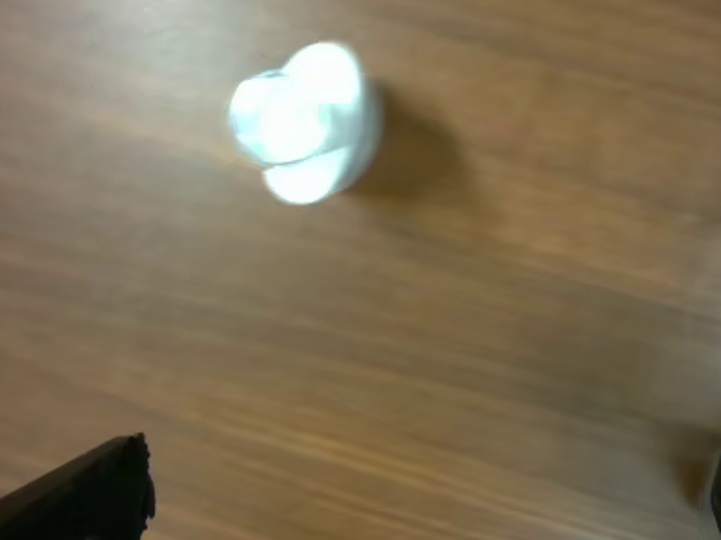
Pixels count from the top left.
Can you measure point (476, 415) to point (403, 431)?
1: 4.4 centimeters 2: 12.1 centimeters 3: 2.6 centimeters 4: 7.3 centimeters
1
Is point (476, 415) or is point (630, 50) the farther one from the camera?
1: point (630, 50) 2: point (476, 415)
2
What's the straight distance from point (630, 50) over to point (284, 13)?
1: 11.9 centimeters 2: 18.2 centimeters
2
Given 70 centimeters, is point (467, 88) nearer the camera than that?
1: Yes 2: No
1
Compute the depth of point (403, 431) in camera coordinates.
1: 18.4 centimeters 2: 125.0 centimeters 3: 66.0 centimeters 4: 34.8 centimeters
4
